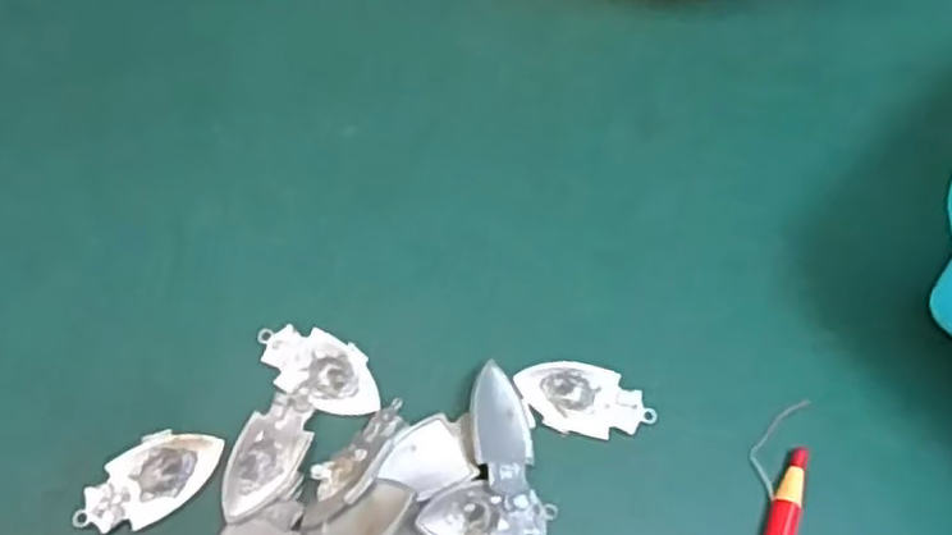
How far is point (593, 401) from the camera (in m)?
0.29
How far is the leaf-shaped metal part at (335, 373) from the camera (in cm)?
29.9
